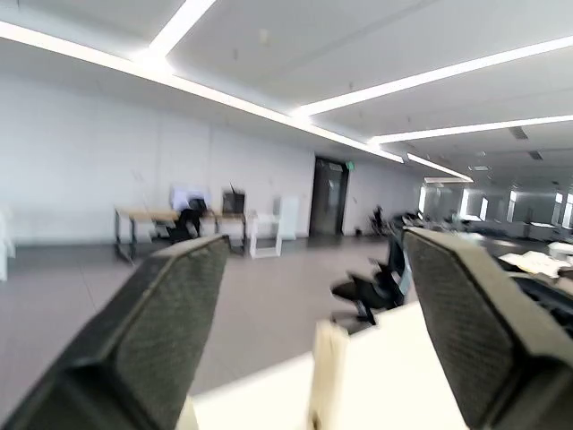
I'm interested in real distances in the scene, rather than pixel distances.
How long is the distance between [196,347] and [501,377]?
0.072 m

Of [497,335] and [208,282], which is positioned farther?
[208,282]

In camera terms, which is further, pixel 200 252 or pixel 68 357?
pixel 200 252

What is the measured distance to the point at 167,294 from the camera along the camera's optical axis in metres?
0.064

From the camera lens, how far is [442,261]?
0.235 feet

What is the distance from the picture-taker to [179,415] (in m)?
0.069

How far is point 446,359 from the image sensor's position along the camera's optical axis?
2.83 inches

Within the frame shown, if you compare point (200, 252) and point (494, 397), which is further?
point (200, 252)

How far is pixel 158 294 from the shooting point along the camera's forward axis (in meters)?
0.061

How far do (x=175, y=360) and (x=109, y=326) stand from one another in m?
0.021

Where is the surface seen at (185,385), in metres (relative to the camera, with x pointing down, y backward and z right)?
(0.041, -0.071, -0.028)

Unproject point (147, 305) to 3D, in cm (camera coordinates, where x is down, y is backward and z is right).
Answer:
(1.6, -5.8, -3.1)

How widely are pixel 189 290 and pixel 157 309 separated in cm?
1.3

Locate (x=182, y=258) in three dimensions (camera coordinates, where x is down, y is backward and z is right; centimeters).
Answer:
(0.8, -7.0, -2.9)

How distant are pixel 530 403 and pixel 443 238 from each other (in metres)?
0.041

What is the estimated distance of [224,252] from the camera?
97mm

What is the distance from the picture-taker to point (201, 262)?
80 mm

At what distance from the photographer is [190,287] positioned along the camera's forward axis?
0.074 m

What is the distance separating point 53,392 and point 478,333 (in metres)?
0.081

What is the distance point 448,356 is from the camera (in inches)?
2.78
